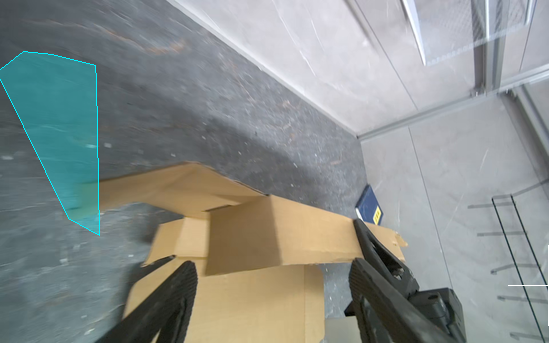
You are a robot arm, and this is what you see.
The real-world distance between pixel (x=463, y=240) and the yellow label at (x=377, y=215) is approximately 24.8 cm.
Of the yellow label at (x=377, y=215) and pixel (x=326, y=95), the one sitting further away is the yellow label at (x=377, y=215).
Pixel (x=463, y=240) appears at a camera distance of 61.7 cm.
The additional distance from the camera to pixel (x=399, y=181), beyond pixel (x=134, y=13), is 48.1 cm.
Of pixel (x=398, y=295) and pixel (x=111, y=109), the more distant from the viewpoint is pixel (x=111, y=109).
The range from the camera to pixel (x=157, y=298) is 7.3 cm.
